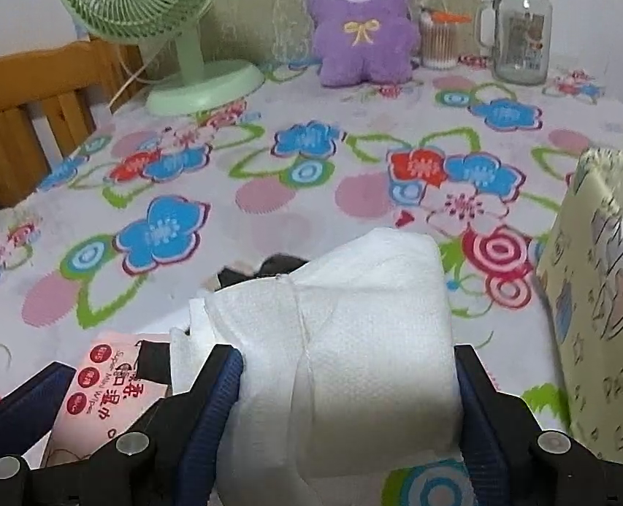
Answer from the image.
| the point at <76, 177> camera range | 47 cm |
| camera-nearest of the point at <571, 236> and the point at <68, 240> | The point at <571, 236> |
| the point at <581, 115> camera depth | 43 cm |
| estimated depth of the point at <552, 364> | 21 cm |
